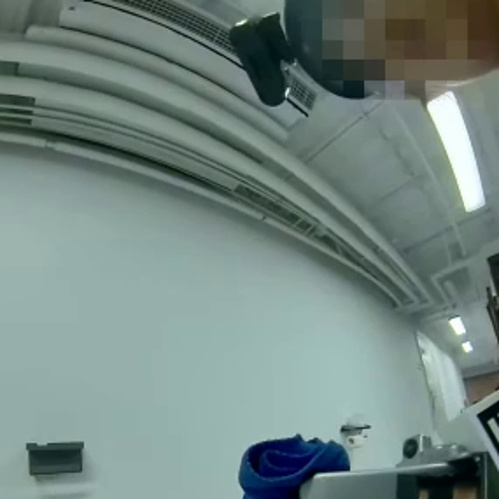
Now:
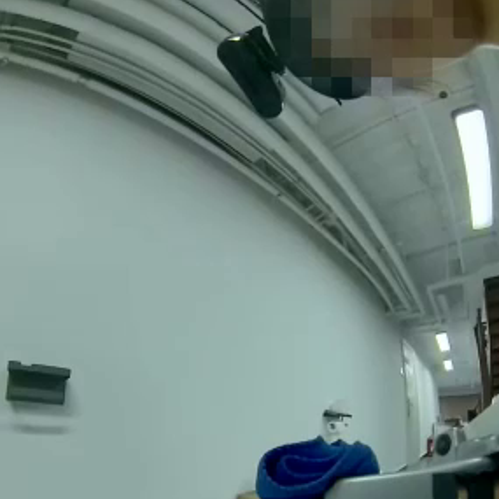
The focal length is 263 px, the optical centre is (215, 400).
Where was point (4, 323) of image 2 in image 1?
[16, 405]
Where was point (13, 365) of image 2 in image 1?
[30, 446]
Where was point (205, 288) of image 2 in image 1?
[202, 332]
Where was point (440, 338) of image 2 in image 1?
[454, 323]
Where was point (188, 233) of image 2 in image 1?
[177, 280]
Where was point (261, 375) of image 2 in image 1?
[271, 406]
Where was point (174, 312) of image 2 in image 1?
[174, 364]
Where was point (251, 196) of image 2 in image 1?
[236, 225]
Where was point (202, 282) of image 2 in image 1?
[198, 327]
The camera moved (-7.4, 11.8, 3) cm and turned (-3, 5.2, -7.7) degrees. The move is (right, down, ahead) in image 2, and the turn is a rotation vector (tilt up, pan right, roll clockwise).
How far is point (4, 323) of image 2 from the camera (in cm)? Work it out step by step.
In image 1: (16, 405)
Lens distortion: too large to triangulate
Depth ≈ 64.0 cm
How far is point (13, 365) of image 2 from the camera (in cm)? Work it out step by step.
In image 1: (30, 446)
Lens distortion: too large to triangulate
Depth ≈ 58.7 cm
